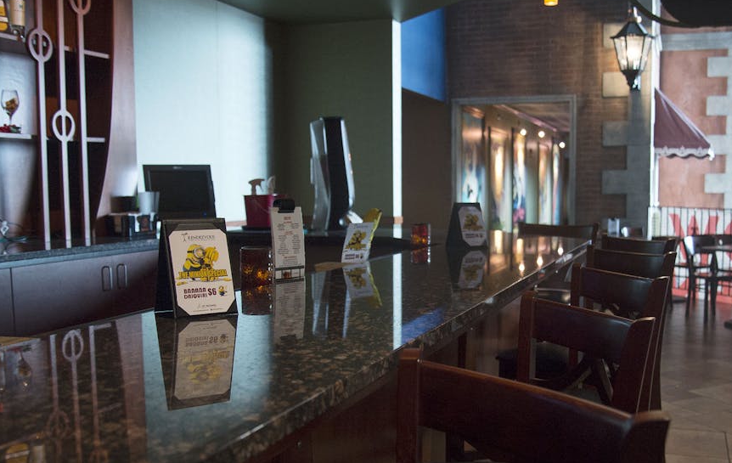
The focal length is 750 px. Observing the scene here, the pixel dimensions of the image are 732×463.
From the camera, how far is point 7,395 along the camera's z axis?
1001mm

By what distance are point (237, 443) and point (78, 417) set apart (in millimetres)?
217

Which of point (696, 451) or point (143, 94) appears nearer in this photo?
point (696, 451)

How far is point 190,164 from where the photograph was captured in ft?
18.8

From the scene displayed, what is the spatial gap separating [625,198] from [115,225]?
608 centimetres

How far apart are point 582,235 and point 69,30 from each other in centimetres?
337

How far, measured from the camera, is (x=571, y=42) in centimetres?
887

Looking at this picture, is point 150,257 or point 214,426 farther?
point 150,257

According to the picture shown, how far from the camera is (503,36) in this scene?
360 inches

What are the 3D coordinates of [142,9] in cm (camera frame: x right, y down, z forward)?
(-165, -164, 574)

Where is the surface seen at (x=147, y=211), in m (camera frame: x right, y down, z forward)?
(-1.33, -0.12, 4.70)

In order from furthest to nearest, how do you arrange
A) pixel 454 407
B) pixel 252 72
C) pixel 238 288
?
pixel 252 72
pixel 238 288
pixel 454 407

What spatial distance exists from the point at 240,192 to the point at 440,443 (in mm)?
5042

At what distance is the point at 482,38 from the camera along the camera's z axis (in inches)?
365

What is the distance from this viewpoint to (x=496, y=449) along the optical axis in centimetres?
95

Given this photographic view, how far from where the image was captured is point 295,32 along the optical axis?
7.48m

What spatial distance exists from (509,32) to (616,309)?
7.45 m

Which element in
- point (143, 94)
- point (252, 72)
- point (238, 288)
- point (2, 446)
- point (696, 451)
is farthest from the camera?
point (252, 72)

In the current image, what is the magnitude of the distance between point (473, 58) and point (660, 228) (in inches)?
125

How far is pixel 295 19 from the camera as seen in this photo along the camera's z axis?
7.25 m

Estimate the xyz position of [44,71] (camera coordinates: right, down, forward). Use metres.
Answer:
(-1.87, -0.93, 4.56)

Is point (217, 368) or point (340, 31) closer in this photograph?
point (217, 368)

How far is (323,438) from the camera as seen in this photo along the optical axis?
1.43 m
